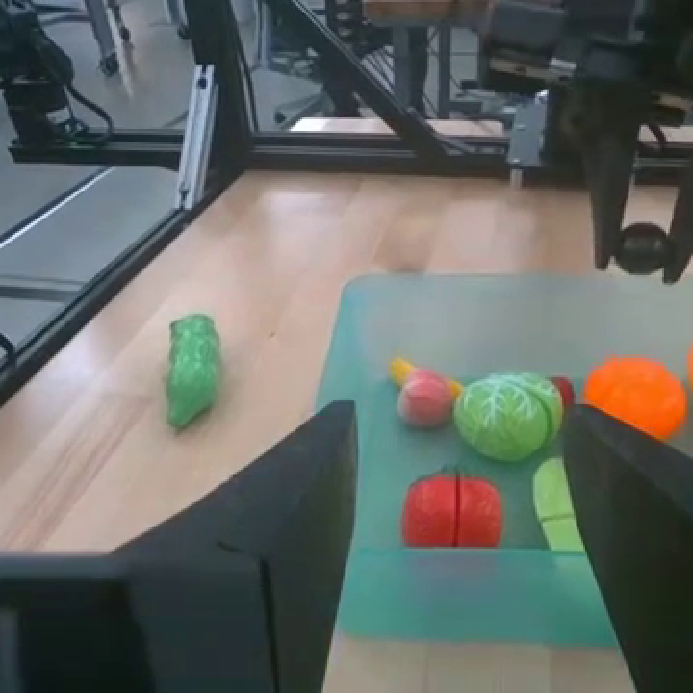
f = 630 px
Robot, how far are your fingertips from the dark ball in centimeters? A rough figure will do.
20 centimeters

